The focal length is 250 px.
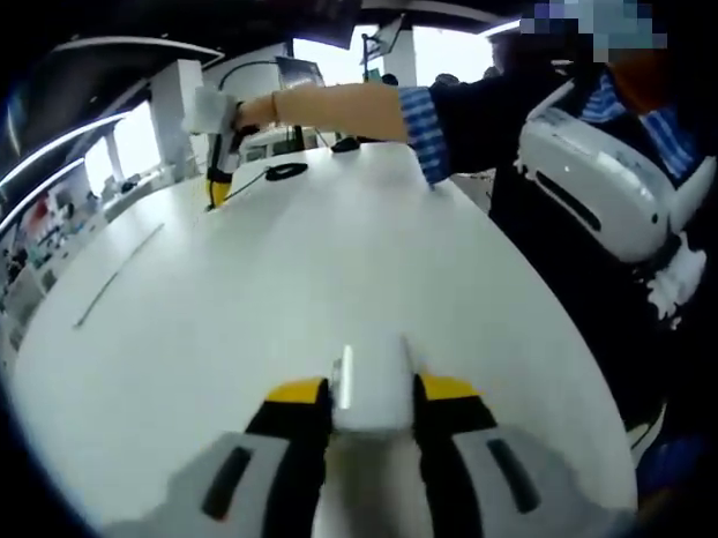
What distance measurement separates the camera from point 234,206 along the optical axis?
0.383 m

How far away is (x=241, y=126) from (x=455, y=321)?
38.2 centimetres

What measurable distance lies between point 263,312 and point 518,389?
182 mm

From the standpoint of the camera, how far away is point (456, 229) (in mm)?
244

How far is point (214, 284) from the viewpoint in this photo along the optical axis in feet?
0.684

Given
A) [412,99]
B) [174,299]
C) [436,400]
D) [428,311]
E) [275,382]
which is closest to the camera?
[436,400]

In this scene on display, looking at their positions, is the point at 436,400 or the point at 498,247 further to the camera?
the point at 498,247

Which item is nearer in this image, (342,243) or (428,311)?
(428,311)

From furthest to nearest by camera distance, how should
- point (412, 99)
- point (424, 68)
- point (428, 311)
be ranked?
1. point (424, 68)
2. point (412, 99)
3. point (428, 311)

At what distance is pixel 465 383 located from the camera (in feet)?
0.291

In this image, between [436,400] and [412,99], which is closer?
[436,400]

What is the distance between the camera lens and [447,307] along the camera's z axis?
161 millimetres

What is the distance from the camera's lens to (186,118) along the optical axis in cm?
23.2

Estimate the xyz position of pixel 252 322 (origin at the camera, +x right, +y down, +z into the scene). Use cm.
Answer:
(-8.0, 4.0, 16.7)

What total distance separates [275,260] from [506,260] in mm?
220

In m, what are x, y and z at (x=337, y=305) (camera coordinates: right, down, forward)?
(-0.015, 0.026, 0.174)

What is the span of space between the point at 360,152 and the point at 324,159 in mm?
100

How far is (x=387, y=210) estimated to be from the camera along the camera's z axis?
290 millimetres

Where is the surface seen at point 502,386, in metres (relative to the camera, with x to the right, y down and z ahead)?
(0.080, 0.067, 0.108)

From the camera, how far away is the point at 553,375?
0.102m

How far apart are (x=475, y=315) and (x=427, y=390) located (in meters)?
0.083

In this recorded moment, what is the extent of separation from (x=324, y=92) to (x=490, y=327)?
0.355 metres

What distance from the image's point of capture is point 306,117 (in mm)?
310
